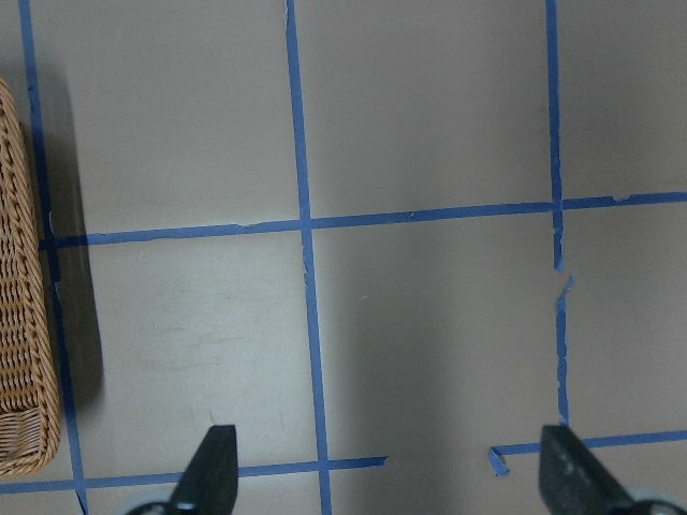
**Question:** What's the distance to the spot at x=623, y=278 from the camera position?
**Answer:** 48.3 cm.

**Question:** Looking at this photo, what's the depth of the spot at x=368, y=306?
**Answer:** 48.0 cm.

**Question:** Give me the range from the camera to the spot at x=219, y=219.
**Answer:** 47.0 cm.

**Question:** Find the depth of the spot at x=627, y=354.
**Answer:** 49.0 cm.

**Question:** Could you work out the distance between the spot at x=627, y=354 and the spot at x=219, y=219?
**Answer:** 41.8 cm.

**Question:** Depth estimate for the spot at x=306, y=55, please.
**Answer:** 45.9 cm.

